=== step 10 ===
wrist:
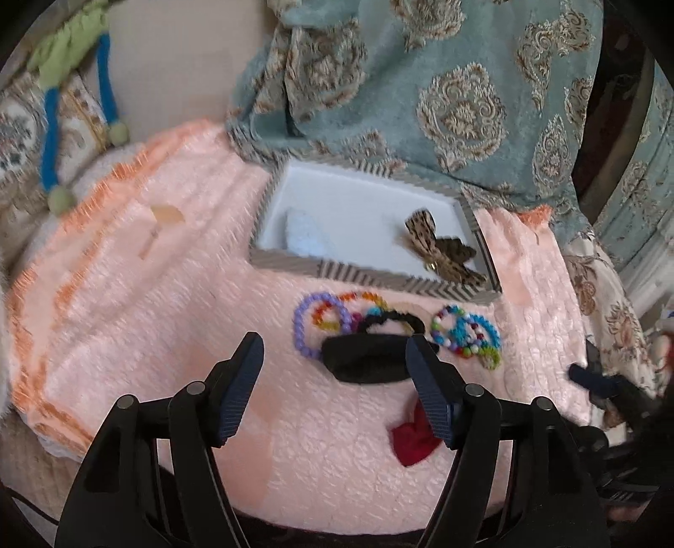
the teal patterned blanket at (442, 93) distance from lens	0.394 m
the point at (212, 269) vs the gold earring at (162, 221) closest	the point at (212, 269)
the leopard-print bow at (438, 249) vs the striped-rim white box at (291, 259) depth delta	0.063 m
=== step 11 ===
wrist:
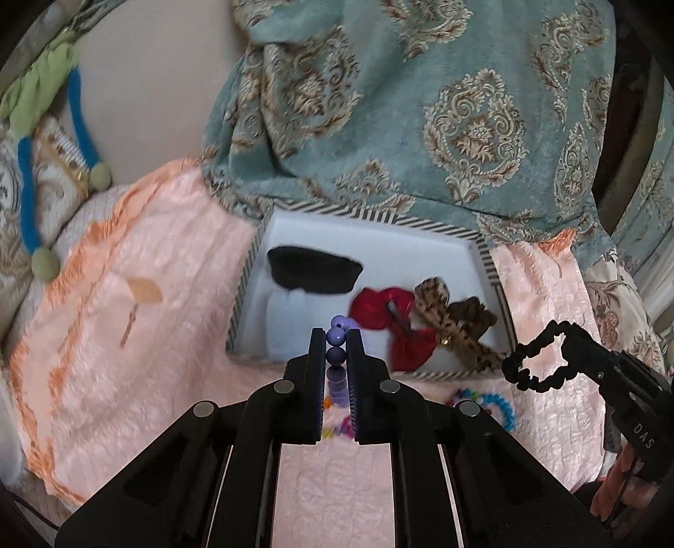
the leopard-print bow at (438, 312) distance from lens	0.282 m
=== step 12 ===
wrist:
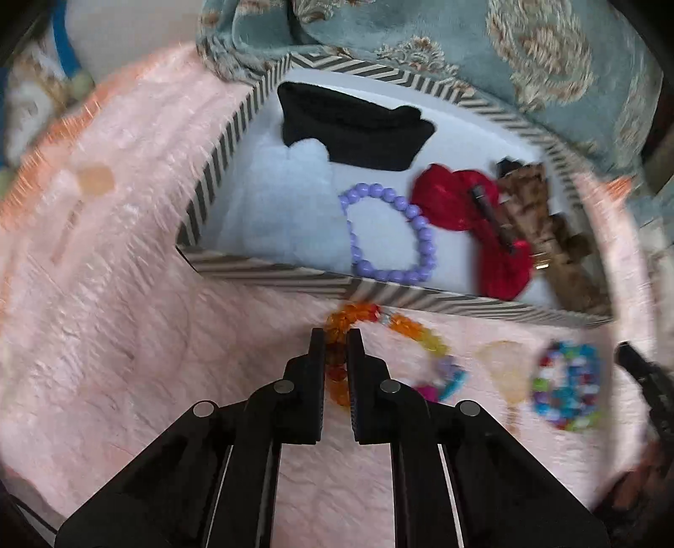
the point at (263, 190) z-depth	0.116 m
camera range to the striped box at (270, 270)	0.107 m
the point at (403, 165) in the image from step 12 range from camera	0.172 m
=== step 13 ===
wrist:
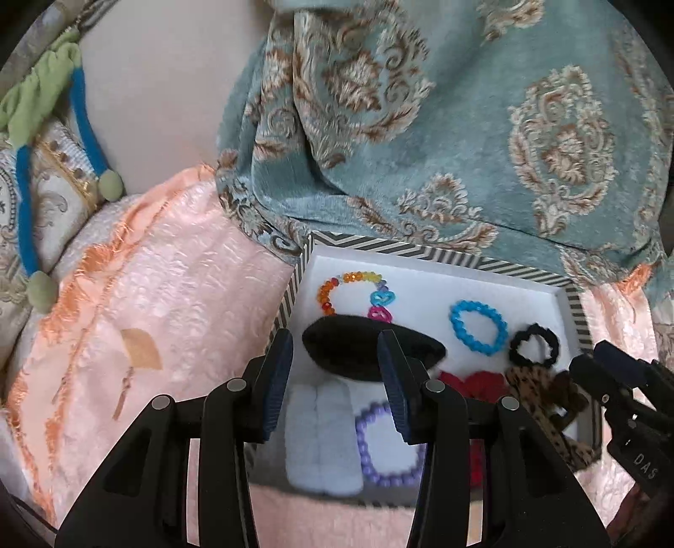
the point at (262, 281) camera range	0.260 m
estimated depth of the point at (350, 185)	0.311 m
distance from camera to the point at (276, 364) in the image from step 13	0.091 m
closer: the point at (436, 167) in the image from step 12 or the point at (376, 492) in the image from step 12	the point at (376, 492) in the image from step 12
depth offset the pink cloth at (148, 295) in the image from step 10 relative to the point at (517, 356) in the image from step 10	-0.059 m
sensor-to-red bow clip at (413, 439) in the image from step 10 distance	0.192 m
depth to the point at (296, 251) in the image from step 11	0.285 m
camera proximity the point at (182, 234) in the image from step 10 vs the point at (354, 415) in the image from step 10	the point at (354, 415) in the image from step 10
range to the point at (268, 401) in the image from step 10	0.206 m
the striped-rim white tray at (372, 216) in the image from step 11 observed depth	0.368 m
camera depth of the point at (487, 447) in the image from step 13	0.058 m
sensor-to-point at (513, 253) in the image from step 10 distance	0.426 m
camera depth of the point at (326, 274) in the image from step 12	0.104 m
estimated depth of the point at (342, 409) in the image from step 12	0.112 m
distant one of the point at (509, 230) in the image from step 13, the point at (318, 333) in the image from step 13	the point at (509, 230) in the image from step 13
